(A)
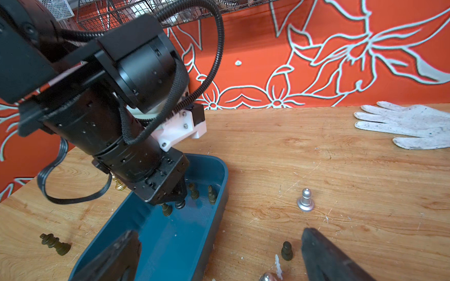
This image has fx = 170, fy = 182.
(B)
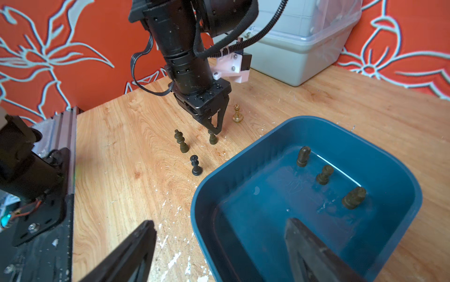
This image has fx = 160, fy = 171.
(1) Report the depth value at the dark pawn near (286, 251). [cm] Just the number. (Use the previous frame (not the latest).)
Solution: 23.3
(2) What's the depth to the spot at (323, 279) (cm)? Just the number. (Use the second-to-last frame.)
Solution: 8.1
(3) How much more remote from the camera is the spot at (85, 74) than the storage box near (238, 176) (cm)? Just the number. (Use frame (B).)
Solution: 26.6
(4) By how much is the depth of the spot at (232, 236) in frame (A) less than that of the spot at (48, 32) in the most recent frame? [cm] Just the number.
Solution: 15.3
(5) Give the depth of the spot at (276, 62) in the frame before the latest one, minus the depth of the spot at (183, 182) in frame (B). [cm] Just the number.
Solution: 21.9
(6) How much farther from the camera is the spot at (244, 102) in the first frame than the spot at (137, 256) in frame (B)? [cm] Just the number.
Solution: 54.2
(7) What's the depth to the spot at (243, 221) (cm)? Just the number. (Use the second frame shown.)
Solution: 23.3
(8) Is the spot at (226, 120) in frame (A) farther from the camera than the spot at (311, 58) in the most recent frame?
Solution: yes
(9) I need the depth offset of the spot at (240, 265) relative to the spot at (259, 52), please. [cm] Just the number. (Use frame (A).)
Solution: -26.7
